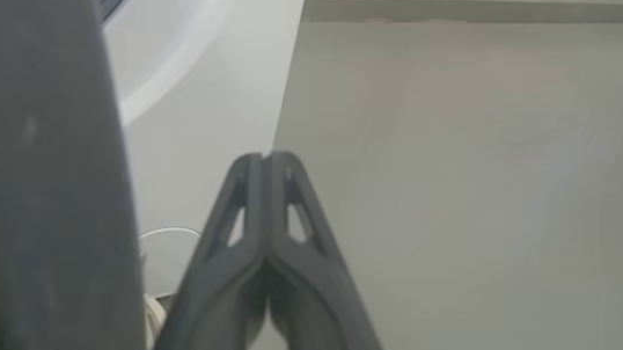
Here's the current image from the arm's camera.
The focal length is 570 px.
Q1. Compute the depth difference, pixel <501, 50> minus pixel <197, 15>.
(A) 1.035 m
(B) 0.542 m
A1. A

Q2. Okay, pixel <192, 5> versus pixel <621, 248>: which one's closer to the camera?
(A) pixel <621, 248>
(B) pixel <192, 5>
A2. B

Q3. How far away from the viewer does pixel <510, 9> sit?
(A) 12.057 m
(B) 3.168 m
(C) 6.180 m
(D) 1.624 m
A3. D

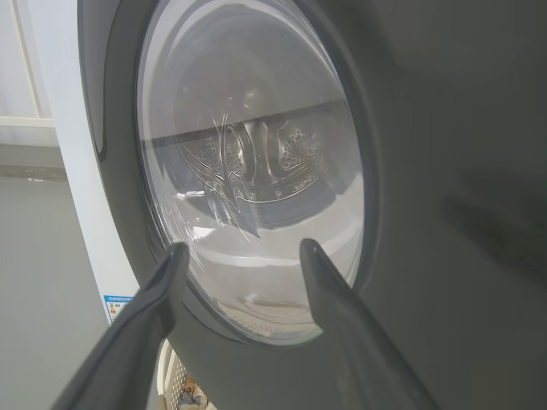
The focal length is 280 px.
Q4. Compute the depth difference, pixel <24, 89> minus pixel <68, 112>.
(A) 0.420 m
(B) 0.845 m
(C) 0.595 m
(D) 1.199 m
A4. C

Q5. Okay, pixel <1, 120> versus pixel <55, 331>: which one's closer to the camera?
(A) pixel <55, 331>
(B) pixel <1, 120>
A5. A

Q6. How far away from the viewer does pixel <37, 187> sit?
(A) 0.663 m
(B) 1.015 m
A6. B

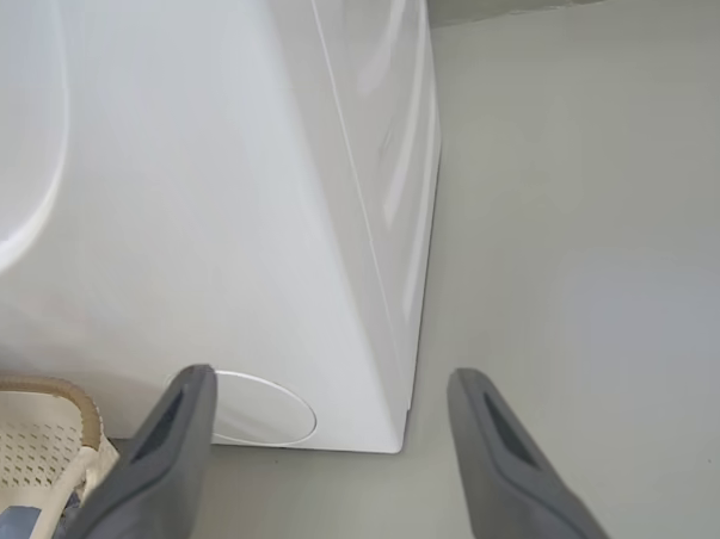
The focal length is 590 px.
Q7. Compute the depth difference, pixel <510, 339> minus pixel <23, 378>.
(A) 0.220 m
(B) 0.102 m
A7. B

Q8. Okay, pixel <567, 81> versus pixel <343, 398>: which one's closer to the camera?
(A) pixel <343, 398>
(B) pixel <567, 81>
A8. A

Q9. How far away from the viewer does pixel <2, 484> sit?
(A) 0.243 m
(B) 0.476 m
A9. B

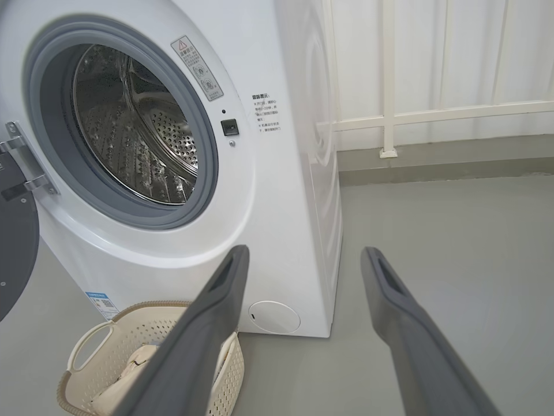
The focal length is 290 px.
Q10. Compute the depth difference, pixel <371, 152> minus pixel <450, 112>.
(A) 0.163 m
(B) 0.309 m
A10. A

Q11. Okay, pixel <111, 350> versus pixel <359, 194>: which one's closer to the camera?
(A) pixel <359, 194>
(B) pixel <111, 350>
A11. B

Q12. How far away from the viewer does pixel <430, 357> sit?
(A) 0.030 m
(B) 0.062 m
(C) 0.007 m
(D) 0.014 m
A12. B

